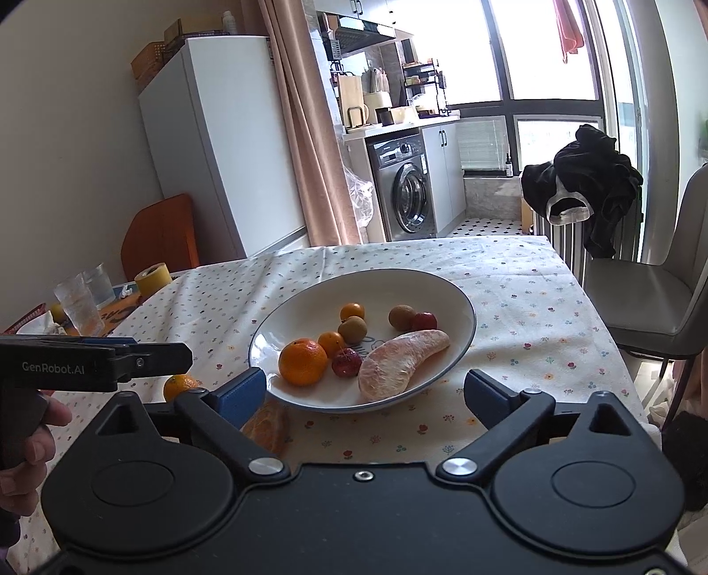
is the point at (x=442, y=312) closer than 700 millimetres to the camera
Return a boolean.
True

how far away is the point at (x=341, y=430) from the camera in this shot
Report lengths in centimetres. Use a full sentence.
Relative to the camera, the point at (x=341, y=430) sits at a depth of 23.7 centimetres.

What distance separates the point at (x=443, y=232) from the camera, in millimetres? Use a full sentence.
The point at (x=443, y=232) has a depth from the camera of 2401 millimetres.

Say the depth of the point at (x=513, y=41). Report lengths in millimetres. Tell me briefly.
The depth of the point at (x=513, y=41) is 1806 millimetres.

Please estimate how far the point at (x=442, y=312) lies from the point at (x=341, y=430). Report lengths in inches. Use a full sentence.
distance from the point at (x=442, y=312) to the point at (x=341, y=430) is roughly 5.8 inches

